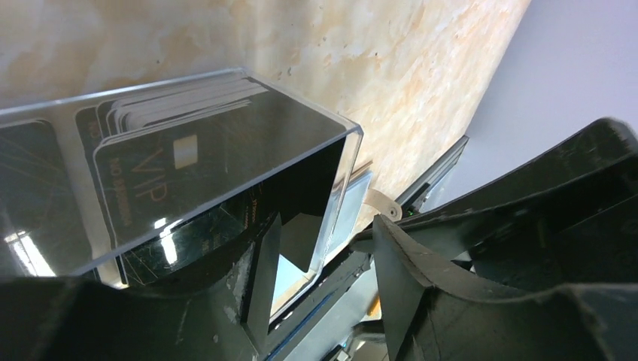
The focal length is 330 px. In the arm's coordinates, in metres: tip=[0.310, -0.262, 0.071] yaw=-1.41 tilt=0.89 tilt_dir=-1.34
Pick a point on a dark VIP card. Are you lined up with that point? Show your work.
Dark VIP card: pixel (36, 193)
Spot straight below the gripper: (323, 222)
Gap right in the picture: about -0.074 m
Gap up in the picture: about 0.064 m
Picture right, in the arm's axes = (cos(yaw), sin(yaw)) = (cos(-1.41), sin(-1.41)) = (0.160, -0.987)
Picture up, in the arm's axes = (-sin(yaw), cos(yaw)) = (0.987, 0.160)
Move = gap right * picture right + gap up * picture up = -0.074 * (0.160, -0.987) + 0.064 * (0.987, 0.160) = (0.051, 0.083) m
Goal = tip + move = (0.310, -0.262) + (0.051, 0.083) = (0.361, -0.179) m
Distance to move = sqrt(0.051^2 + 0.083^2) = 0.097 m
Lined up (within 0.02 m)? 0.097 >= 0.02, so no
